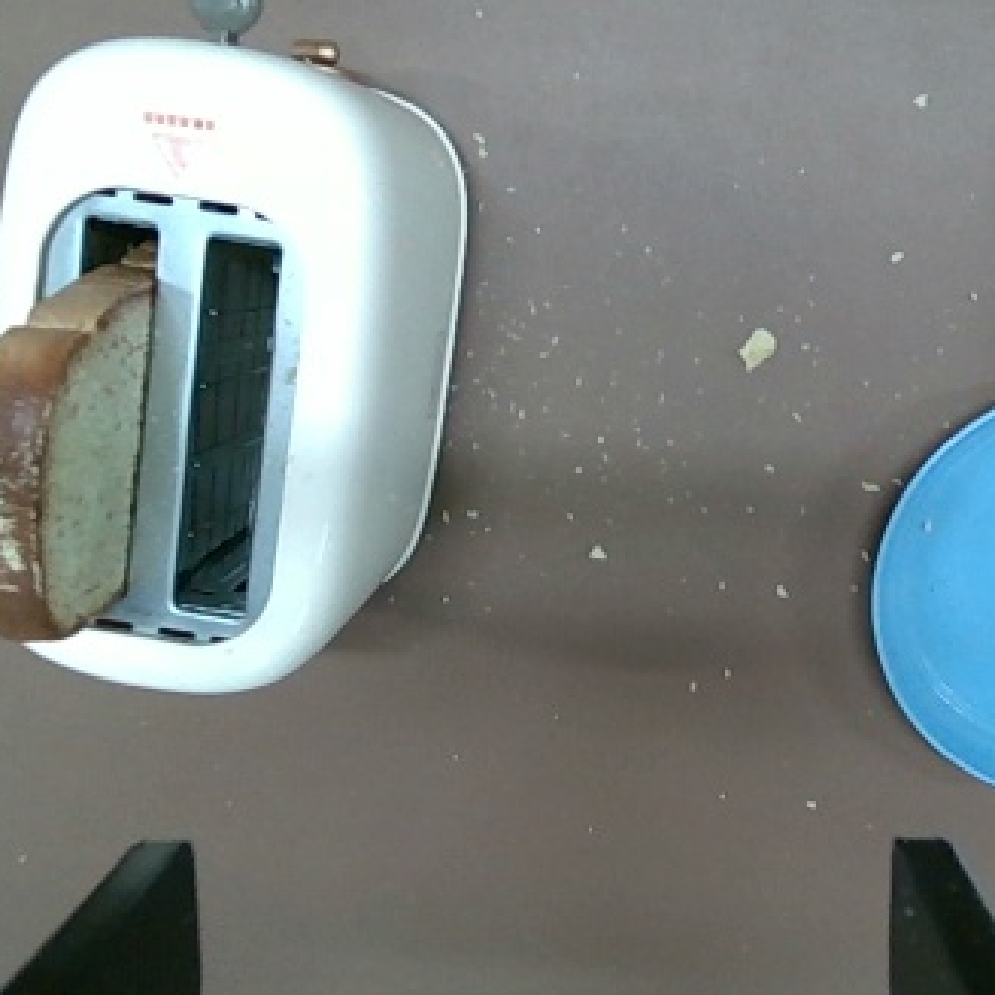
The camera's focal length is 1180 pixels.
Aligning with the toaster. Lateral correction? Vertical correction?

Move 86 millimetres to the left and 86 millimetres up.

Tell me the distance from the viewpoint to the toaster.

The camera is 382 millimetres from the toaster.

